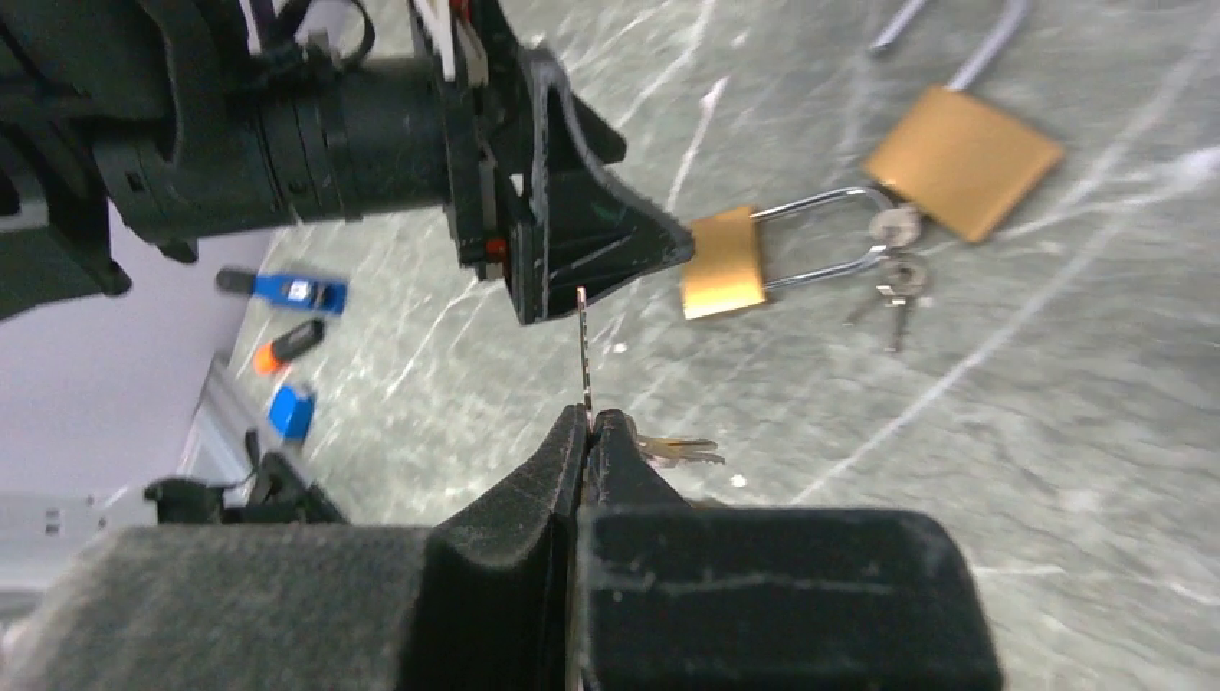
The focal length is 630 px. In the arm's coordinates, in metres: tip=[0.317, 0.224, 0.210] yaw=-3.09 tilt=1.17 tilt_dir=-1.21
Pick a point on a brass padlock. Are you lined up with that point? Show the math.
Brass padlock: at (963, 159)
Spot straight below the gripper: (854, 445)
Offset right in the image ≈ 0.064 m
Offset up in the image ≈ 0.125 m
Image right, in the arm's axes = (cos(yaw), sin(yaw)) = (cos(-3.09), sin(-3.09)) = (-0.999, -0.052)
Image up, in the arm's axes = (-sin(yaw), cos(yaw)) = (0.052, -0.999)
Move = offset right · image right + offset up · image up = 0.064 · (-0.999, -0.052) + 0.125 · (0.052, -0.999) = (-0.057, -0.128) m
Goal = tip + move = (0.317, 0.224) + (-0.057, -0.128) = (0.260, 0.096) m
Length of the move = √((-0.057)² + (-0.128)²) = 0.140 m
Lined up (within 0.02 m)? 0.140 ≥ 0.02, so no
